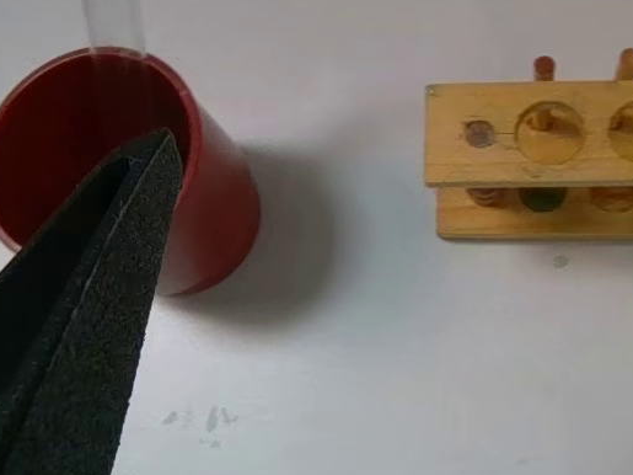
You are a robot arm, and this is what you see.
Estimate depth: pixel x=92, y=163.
13.6 in
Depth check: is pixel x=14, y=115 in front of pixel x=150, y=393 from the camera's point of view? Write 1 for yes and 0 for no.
1
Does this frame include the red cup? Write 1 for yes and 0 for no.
1
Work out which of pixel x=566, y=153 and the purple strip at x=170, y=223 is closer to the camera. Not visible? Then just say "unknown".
unknown
